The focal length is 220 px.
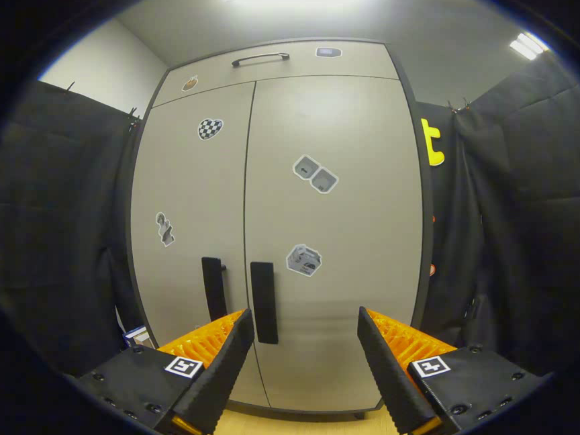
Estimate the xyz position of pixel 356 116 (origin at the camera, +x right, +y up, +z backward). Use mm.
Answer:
(93, 167, -269)

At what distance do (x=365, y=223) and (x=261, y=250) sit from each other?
0.476 feet

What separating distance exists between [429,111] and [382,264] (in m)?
1.02

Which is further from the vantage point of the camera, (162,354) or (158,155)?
(158,155)

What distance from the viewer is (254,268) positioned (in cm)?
26.0

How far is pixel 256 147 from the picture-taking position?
0.29m

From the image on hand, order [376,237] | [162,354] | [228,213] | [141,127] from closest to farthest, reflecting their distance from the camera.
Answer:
[162,354] < [376,237] < [228,213] < [141,127]

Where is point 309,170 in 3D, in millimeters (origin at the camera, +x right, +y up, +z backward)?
(25, 71, -279)

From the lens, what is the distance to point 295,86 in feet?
0.95

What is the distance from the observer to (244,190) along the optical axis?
296 mm

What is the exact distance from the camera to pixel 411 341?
0.09m

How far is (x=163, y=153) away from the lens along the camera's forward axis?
330 mm

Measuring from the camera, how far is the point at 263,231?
289 millimetres

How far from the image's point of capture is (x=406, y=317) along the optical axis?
9.61 inches

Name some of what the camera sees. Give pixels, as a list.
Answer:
- slim handle (285, 57)

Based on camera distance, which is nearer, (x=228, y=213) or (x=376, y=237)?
(x=376, y=237)

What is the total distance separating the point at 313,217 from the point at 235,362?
0.21 m

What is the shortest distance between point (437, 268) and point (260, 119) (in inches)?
35.14
